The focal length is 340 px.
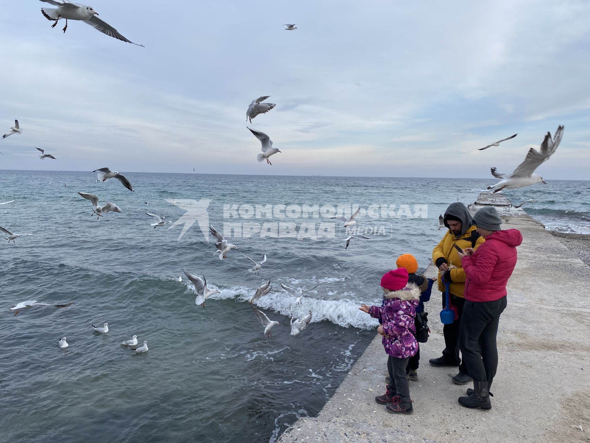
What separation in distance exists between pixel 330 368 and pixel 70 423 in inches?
136

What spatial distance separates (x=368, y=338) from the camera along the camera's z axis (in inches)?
234

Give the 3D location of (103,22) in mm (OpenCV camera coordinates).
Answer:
(-2553, -2647, 4465)

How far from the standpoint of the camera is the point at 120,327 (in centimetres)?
683

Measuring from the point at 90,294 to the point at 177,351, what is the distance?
4.18 m

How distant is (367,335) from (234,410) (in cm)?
277

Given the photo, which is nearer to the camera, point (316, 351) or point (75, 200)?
point (316, 351)

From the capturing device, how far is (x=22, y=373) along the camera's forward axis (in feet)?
17.1

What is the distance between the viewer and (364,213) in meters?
25.2

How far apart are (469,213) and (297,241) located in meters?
11.5

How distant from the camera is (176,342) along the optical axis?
619cm

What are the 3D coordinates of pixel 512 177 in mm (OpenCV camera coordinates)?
(2467, -495, 3801)

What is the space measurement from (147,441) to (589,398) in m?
4.55

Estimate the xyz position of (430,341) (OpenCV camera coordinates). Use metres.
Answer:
(1.71, 1.51, 4.23)

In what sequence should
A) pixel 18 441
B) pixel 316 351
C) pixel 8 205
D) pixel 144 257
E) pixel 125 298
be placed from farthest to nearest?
pixel 8 205
pixel 144 257
pixel 125 298
pixel 316 351
pixel 18 441

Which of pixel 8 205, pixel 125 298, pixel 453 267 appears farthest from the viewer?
pixel 8 205

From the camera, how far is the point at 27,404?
4.50 meters

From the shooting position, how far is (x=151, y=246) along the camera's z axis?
13.9 metres

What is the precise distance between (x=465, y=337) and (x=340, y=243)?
1115cm

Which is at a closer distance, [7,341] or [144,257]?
[7,341]

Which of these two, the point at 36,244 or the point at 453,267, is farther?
the point at 36,244

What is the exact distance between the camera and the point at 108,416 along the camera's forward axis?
14.0ft

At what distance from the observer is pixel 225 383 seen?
4.83 m
